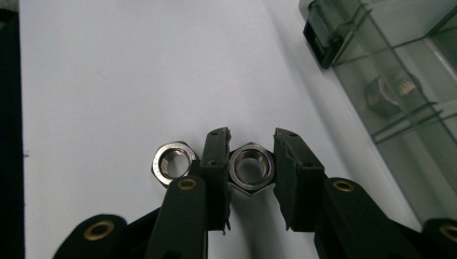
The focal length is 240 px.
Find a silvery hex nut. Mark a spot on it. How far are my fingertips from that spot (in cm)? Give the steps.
Where the fingertips would meet: at (246, 143), depth ≈ 11.2 cm
Silvery hex nut: at (171, 149), depth ≈ 11.4 cm
Ahead = object depth - fingertip depth = 11.4 - 11.2 = 0.2 cm
Right of the fingertips ≈ -3.6 cm
Down from the fingertips ≈ 0.3 cm
Distance = √(ahead² + right² + down²) = √(0.2² + (-3.6)² + 0.3²) = 3.6 cm
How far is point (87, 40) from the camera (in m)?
0.146
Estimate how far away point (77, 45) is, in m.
0.145
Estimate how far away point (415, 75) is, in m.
0.129
